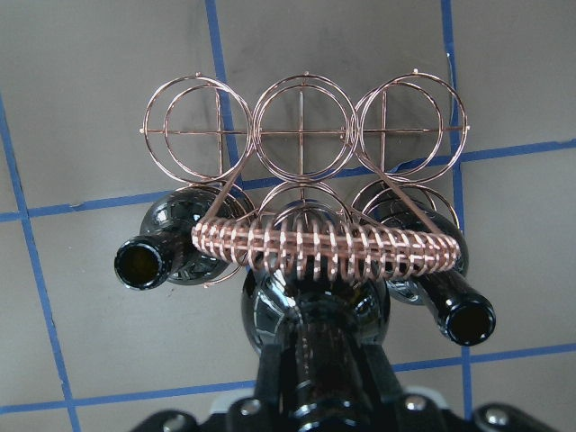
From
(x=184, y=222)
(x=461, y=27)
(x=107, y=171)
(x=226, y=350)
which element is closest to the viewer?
(x=184, y=222)

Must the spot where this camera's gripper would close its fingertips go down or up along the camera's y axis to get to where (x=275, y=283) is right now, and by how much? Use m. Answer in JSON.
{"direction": "up", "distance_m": 0.029}

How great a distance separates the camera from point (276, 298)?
0.182 m

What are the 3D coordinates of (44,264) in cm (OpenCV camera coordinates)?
(-28.6, 5.8, 47.7)

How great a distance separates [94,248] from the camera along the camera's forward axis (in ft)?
1.551

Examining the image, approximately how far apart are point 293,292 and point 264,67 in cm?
31.8

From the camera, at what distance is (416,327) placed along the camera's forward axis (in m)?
0.485

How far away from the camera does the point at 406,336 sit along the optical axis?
48.7 centimetres

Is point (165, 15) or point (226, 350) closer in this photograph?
point (165, 15)

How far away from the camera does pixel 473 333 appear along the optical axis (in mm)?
212

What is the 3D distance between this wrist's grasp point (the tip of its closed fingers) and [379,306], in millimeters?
44

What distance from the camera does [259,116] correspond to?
1.387 feet

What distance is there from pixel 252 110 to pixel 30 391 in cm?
43.6

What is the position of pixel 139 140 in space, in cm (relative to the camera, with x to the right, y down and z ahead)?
(-16.6, -7.9, 45.0)

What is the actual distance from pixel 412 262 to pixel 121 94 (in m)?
0.402

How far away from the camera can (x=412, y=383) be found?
0.498 m

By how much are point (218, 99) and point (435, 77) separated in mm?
224

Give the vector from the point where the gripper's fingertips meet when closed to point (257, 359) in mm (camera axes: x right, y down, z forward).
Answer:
(-53, 114, 335)

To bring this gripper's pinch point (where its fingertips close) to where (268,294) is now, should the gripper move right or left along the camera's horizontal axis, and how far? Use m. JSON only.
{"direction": "left", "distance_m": 0.022}

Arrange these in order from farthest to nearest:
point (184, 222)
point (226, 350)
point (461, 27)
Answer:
point (226, 350) → point (461, 27) → point (184, 222)

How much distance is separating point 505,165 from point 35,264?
1.767ft

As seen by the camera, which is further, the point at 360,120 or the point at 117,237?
the point at 117,237

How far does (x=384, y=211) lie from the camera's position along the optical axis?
1.136ft

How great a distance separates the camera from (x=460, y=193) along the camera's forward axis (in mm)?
457

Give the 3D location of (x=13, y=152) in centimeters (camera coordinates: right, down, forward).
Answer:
(-30.6, -6.7, 45.4)

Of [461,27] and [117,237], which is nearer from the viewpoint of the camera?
[461,27]

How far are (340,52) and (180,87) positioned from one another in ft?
0.565
